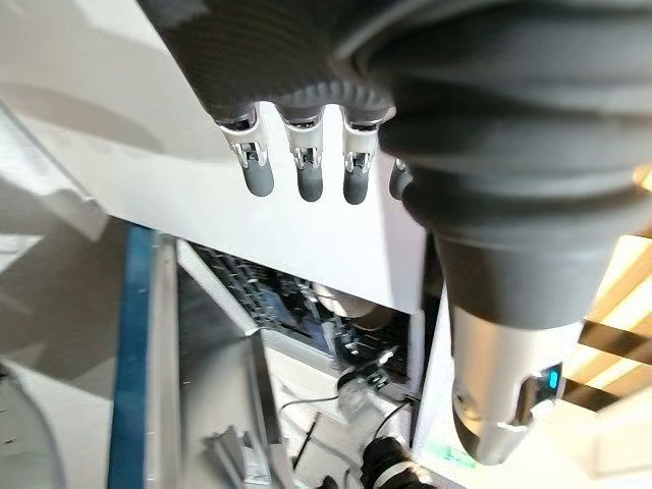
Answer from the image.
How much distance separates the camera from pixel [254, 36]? I'd estimate 6.6 cm.
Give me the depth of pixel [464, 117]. Close to 5.1 cm.
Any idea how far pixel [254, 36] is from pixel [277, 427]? Around 86.5 cm.
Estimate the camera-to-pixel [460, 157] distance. 5.3 cm, roughly.
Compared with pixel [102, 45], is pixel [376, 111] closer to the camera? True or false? true
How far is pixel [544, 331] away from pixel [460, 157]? ~4.1 cm
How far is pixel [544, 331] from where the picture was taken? Close to 6.7 cm.
